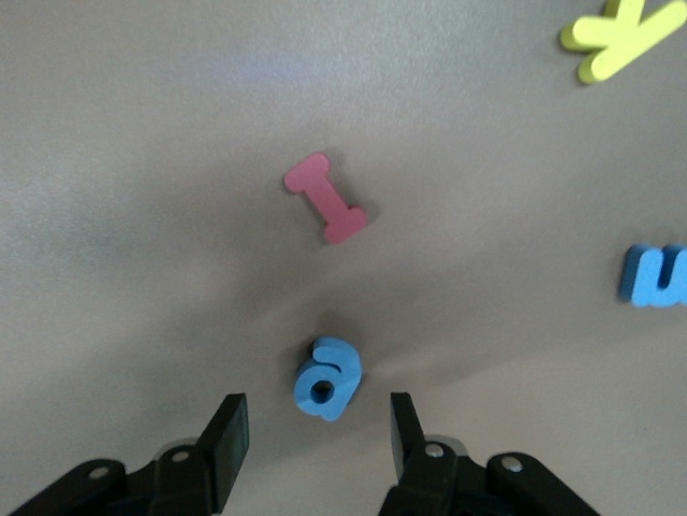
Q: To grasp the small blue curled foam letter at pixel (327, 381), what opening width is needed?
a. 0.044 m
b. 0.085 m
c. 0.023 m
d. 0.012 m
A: c
